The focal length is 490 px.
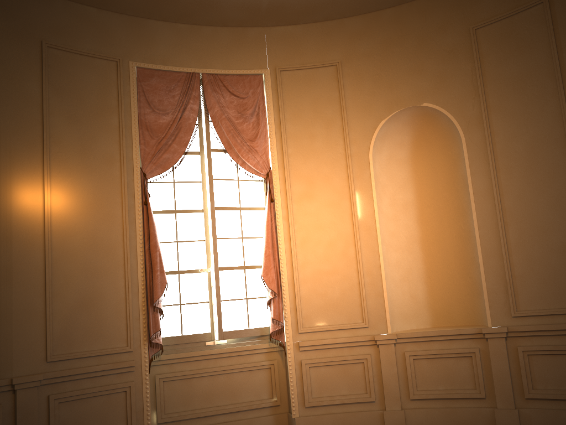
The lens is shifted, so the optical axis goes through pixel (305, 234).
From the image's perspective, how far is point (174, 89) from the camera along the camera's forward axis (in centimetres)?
500

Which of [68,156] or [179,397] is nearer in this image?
[68,156]

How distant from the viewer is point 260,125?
16.9 ft

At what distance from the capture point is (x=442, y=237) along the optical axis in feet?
17.0

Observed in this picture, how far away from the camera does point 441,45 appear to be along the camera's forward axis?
494 cm

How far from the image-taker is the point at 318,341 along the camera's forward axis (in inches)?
190

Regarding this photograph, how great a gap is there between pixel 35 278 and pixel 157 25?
2.79 meters

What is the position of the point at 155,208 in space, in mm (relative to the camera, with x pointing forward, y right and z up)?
(4965, -1520, 266)

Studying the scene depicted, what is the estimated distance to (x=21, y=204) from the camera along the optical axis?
4.06 metres

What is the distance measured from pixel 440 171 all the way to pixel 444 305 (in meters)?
1.42

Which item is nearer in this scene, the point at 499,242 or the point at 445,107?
the point at 499,242

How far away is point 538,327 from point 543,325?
0.05 meters

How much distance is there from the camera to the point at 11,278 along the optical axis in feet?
12.9

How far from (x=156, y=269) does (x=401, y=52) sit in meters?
3.29

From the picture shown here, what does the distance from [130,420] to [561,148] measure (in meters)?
4.45

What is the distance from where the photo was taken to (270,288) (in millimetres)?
4830

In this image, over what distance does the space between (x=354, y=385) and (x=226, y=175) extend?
2.49 m

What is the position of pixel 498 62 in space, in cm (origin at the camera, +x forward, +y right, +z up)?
(465, 183, 164)

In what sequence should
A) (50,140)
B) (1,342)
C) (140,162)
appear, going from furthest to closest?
1. (140,162)
2. (50,140)
3. (1,342)

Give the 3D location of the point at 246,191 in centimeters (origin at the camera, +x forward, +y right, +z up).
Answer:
(522, -63, 46)

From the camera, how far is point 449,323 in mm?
5093

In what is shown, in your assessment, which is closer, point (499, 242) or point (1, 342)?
point (1, 342)

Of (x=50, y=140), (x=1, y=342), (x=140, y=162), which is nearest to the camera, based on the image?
(x=1, y=342)
